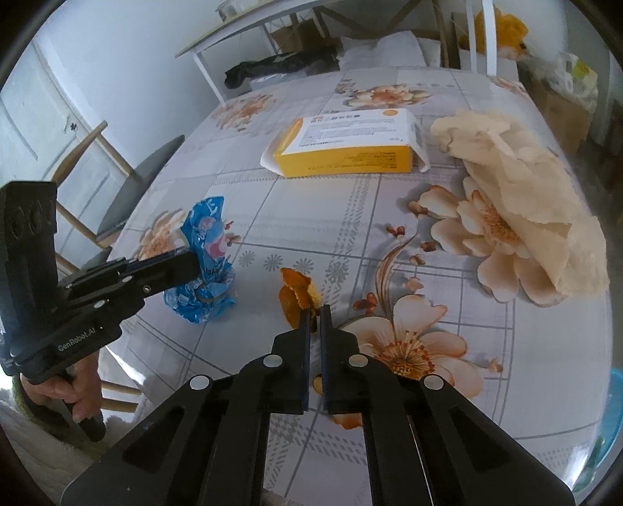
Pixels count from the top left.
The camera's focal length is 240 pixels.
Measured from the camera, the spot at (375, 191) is 17cm away.
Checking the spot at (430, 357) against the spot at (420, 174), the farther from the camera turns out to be the spot at (420, 174).
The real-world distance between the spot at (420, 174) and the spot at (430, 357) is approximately 13cm.
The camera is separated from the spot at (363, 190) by 17cm.
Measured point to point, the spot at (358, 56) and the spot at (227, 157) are 97cm apart.
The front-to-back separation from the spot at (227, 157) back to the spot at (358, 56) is 50cm.
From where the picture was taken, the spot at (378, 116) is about 18cm away.
